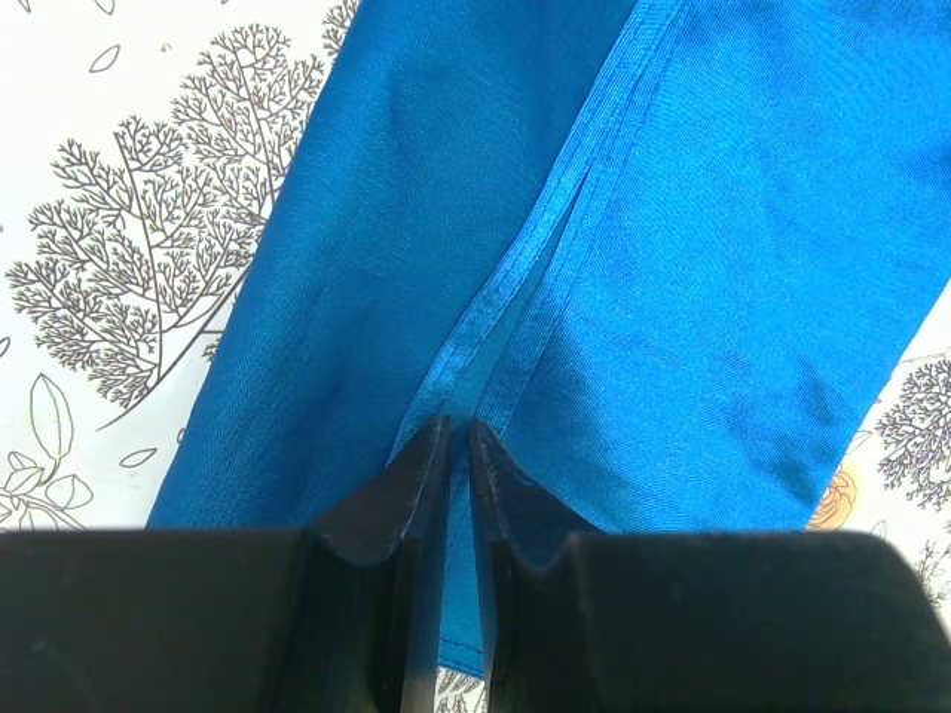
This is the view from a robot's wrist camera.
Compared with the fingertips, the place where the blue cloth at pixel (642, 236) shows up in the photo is higher.
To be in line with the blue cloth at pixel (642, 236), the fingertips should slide 0.05 m right.
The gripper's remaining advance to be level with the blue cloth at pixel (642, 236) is 0.04 m.
